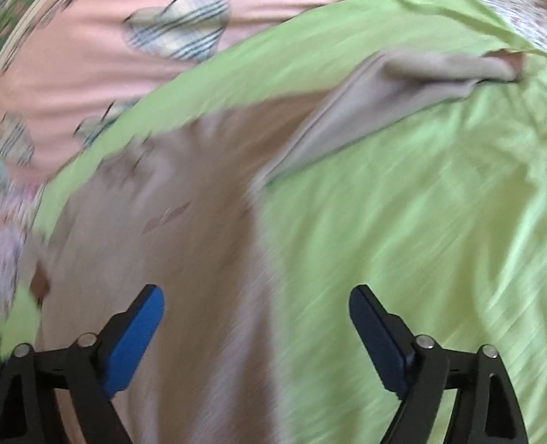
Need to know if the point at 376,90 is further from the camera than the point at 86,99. No.
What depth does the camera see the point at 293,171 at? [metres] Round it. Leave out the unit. 0.25
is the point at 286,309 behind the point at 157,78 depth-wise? No.
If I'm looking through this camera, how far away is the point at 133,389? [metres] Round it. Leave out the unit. 0.20
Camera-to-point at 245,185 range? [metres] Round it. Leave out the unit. 0.25
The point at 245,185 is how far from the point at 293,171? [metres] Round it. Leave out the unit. 0.05
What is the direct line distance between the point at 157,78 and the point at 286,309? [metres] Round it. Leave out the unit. 0.52
